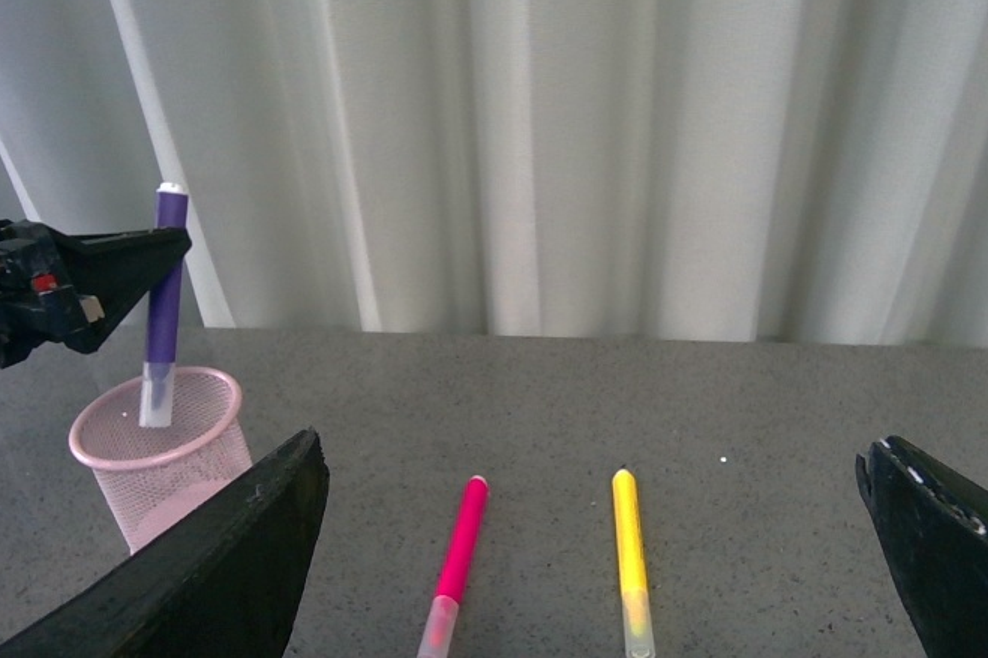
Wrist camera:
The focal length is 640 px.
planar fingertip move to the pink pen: Left by 5.9 cm, down by 26.0 cm.
